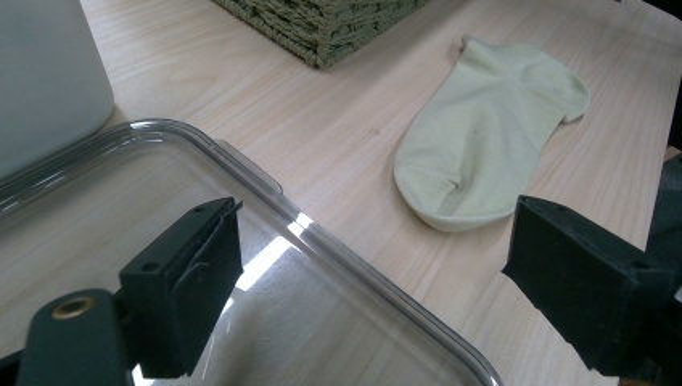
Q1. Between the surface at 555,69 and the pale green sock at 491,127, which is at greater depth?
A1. The surface at 555,69

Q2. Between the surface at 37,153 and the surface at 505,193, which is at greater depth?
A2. The surface at 505,193

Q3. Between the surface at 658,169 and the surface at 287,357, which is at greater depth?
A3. The surface at 658,169

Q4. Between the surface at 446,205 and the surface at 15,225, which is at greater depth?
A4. The surface at 446,205

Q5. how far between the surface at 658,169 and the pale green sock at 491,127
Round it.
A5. 5in

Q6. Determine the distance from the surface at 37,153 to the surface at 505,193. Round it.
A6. 8in

